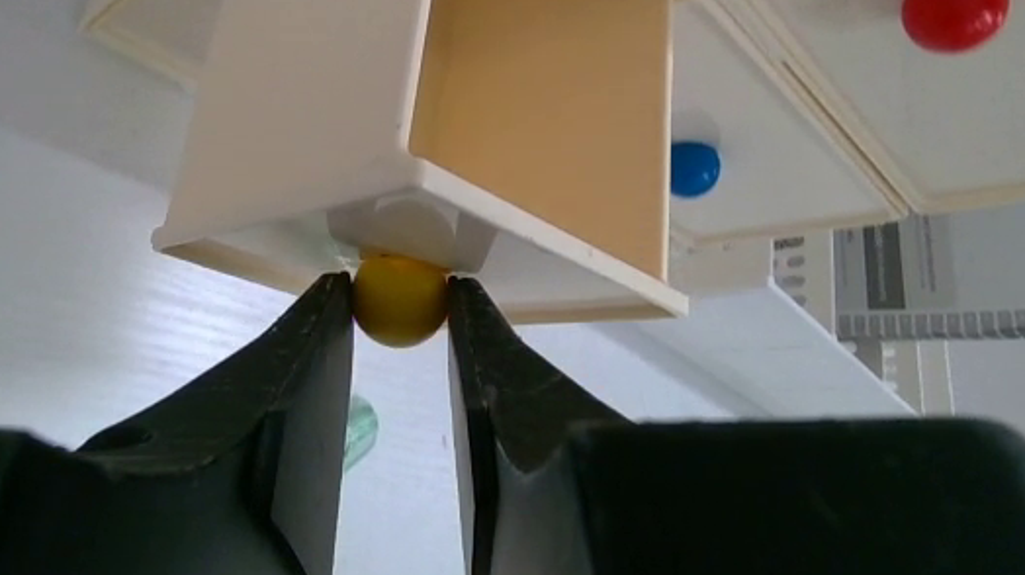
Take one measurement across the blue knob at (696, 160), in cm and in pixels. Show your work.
Real size: about 1.7 cm
Edges: (696, 141), (696, 196)
Apparent size = 196 - 141 = 55 px
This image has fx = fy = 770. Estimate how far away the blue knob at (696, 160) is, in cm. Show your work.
Depth = focal length * real size / apparent size = 770 * 1.7 / 55 = 23.8 cm
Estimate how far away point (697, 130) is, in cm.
23.1
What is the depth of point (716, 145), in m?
0.238
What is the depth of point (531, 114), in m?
0.177
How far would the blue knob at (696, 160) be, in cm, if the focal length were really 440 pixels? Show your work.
Depth = focal length * real size / apparent size = 440 * 1.7 / 55 = 13.6 cm
